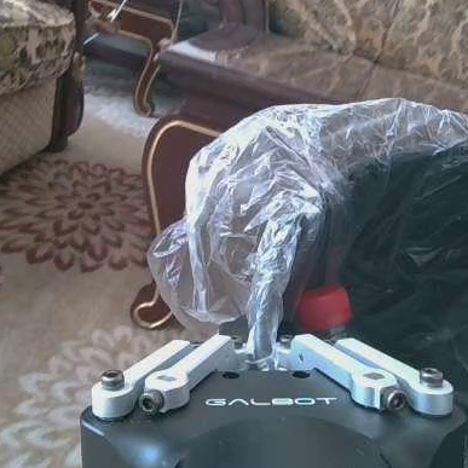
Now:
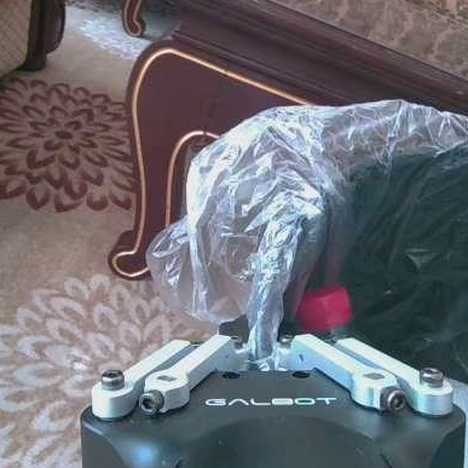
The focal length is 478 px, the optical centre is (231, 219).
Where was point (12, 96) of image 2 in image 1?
[39, 174]
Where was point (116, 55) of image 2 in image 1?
[129, 133]
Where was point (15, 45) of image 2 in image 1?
[41, 130]
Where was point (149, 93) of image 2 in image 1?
[161, 160]
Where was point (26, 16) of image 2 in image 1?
[50, 105]
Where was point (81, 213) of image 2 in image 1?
[104, 273]
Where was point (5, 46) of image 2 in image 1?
[33, 132]
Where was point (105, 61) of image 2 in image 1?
[120, 139]
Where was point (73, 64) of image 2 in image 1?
[91, 144]
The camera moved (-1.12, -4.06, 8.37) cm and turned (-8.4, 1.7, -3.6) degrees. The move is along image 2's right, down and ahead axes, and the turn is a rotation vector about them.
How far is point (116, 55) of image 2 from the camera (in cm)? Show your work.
Same point in image 1: (129, 133)
Lens distortion: small
Without the rotation = (129, 133) rotated by (8.4, -1.7, 3.6) degrees = (118, 50)
Parallax in y = 50 - 55 = -5 px, too small to triangulate
Depth ≈ 159.0 cm
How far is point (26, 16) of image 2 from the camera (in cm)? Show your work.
Same point in image 1: (50, 105)
Lens distortion: small
Without the rotation = (50, 105) rotated by (8.4, -1.7, 3.6) degrees = (34, 13)
Parallax in x = 34 - 26 = 8 px, too small to triangulate
Depth ≈ 112.7 cm
